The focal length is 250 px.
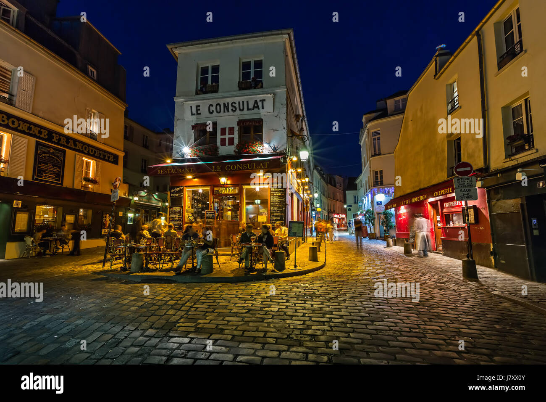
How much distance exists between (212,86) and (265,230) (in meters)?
11.6

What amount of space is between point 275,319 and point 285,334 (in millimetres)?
605

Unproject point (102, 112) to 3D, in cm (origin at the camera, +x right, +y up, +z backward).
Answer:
(-1209, 626, -1752)

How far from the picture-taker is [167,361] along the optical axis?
277cm

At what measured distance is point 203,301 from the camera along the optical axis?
5.05 metres

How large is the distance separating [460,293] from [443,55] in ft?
40.1

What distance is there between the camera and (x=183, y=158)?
583 inches

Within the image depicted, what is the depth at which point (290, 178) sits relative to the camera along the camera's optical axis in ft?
52.4

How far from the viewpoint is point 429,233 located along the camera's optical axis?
12.2 metres

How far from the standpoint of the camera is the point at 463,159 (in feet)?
33.4

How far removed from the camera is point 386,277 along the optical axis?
7195 mm

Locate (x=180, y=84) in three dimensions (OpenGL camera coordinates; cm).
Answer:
(-598, 756, -1605)

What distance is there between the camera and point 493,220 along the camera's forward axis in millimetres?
8258

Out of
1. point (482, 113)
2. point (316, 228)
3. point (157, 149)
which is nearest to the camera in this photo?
point (482, 113)

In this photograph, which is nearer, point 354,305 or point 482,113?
point 354,305

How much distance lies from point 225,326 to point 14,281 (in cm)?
732

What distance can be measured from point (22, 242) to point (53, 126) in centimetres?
651

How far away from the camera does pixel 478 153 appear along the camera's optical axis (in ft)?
30.3

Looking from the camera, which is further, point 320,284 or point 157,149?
point 157,149

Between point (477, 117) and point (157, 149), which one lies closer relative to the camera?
point (477, 117)

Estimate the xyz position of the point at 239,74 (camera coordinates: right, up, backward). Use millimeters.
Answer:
(-2090, 7927, -15484)

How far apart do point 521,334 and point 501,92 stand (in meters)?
8.24

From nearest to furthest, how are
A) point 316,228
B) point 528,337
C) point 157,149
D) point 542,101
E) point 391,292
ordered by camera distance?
1. point 528,337
2. point 391,292
3. point 542,101
4. point 316,228
5. point 157,149
